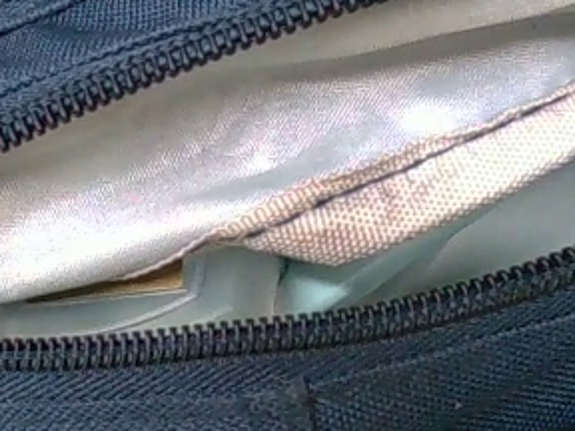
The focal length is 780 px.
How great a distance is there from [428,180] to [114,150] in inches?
1.58

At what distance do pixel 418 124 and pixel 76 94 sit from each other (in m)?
0.04

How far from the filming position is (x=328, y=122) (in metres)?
0.10

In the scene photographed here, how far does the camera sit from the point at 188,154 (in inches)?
3.98

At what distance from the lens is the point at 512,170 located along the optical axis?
97 mm

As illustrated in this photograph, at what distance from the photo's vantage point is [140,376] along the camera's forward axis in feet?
0.31

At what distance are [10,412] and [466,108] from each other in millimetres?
70

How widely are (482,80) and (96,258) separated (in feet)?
0.18

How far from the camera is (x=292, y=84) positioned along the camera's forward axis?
99mm

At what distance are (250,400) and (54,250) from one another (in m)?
0.03

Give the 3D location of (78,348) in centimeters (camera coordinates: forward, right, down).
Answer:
(9.4, -2.6, 1.7)

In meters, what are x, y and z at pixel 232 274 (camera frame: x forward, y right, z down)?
(0.108, -0.008, 0.008)

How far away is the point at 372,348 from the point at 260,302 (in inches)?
0.89

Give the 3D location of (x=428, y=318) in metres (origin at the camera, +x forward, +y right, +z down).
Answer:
(0.090, 0.016, 0.012)

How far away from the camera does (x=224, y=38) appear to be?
88mm

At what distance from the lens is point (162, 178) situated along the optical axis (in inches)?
4.00

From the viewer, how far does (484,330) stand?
0.297 feet

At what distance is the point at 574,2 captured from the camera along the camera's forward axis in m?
0.09
